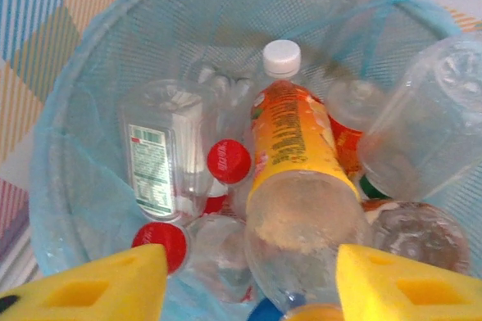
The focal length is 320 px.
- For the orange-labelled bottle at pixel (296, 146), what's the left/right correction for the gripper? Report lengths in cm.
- My estimate is 2.7 cm to the right.
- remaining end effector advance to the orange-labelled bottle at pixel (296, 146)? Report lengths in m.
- 0.097 m forward.
